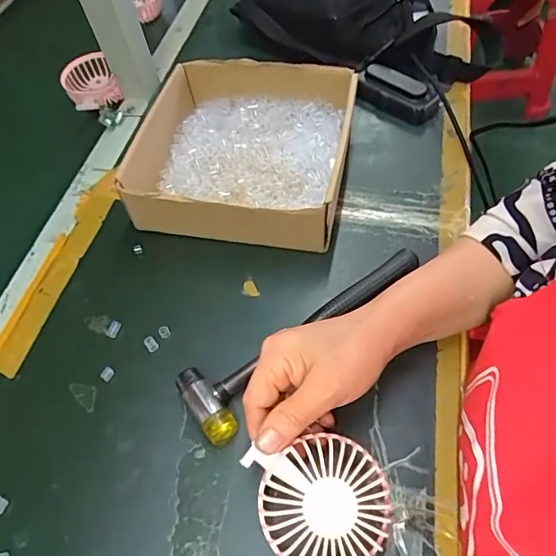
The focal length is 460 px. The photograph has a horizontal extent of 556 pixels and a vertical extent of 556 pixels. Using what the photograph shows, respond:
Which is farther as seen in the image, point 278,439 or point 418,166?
point 418,166

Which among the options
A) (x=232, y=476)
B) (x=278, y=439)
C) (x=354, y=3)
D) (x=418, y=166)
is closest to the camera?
(x=278, y=439)

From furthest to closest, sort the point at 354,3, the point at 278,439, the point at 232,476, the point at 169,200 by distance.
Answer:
the point at 354,3 → the point at 169,200 → the point at 232,476 → the point at 278,439

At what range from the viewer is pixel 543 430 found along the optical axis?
0.803 ft

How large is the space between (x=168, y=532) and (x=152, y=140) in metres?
0.359

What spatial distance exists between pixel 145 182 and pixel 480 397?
35.2cm

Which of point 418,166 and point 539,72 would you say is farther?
point 539,72

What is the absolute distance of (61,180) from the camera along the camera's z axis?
0.613 metres

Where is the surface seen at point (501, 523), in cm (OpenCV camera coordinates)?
(11.9, 13.0, 24.5)

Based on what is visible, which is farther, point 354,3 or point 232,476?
point 354,3

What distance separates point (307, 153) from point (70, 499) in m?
0.380

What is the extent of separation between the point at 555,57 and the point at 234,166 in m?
1.222

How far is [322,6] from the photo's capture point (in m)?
0.597

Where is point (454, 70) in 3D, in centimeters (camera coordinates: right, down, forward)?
(21.0, -24.7, 54.7)

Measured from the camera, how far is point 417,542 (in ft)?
1.026

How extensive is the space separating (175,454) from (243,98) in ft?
1.298

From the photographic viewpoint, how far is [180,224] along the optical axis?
1.473 ft

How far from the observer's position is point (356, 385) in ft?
1.025

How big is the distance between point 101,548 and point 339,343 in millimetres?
222

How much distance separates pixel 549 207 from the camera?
0.344 m

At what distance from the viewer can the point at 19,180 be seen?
609 mm

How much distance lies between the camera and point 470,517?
279 mm

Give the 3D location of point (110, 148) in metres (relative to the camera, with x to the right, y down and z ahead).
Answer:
(-0.201, -0.154, 0.551)
